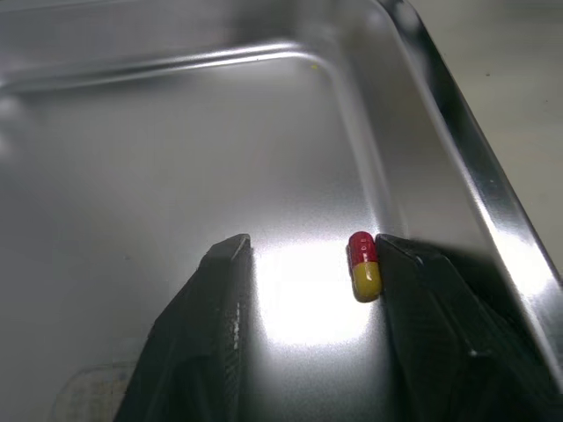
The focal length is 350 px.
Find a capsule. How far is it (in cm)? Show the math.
Location: (364, 265)
Edges: (359, 232), (370, 300)
Apparent span = sqrt((370 - 359)^2 + (300 - 232)^2) = 69 px
Actual span ≈ 1.9 cm
Depth = focal length * actual span / apparent span = 350 * 1.9 / 69 = 9.6 cm
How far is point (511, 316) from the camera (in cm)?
6.9
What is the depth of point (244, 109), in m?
0.139
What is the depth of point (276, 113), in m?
0.138
